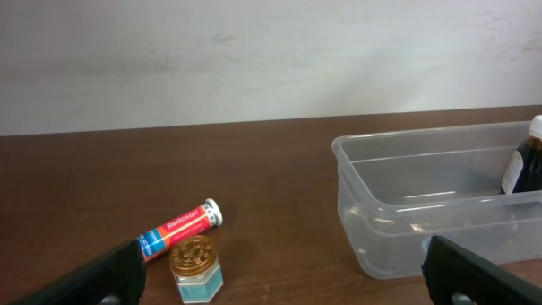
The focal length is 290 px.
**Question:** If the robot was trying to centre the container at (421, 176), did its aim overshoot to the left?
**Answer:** Yes.

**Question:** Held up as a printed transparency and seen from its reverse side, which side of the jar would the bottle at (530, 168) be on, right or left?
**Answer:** Left.

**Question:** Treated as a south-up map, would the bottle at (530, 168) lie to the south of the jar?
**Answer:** Yes.

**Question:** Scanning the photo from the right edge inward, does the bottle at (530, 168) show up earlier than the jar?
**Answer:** Yes.

